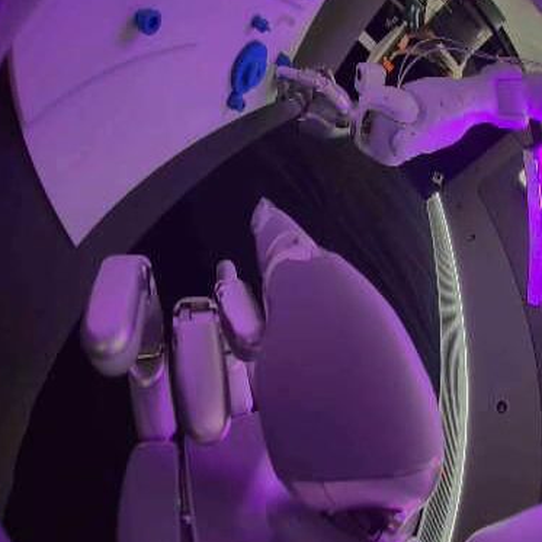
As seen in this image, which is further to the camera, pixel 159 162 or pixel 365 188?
pixel 365 188

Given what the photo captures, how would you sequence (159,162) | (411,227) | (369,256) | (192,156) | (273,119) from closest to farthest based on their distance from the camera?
1. (159,162)
2. (192,156)
3. (273,119)
4. (369,256)
5. (411,227)

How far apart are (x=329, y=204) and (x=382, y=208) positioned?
64.1 centimetres

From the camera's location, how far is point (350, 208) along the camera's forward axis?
1.132 m

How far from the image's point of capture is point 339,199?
1.098 metres

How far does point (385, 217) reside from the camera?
1.344 meters

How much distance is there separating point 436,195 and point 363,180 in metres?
1.720

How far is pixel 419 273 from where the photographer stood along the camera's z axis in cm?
140.3

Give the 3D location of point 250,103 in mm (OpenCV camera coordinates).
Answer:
(-38, -231, 295)

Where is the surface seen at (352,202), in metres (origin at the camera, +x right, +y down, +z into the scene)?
(0.513, -0.358, 1.161)

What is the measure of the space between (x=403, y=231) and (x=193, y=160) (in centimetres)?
171.0

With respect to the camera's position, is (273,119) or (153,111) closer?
(153,111)

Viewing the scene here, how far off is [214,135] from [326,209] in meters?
0.832

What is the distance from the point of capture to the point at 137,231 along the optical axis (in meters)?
0.240

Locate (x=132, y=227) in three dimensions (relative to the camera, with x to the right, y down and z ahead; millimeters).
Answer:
(-183, -50, 224)

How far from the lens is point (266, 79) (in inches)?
10.85

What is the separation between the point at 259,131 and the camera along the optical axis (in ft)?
1.416

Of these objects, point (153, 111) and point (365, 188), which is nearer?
point (153, 111)

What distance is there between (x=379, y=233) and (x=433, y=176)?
6.096 feet

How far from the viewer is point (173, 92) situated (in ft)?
0.491

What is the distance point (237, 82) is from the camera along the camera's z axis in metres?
0.207

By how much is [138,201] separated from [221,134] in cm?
16.2

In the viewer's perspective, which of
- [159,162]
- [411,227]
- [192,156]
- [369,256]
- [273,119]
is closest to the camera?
[159,162]
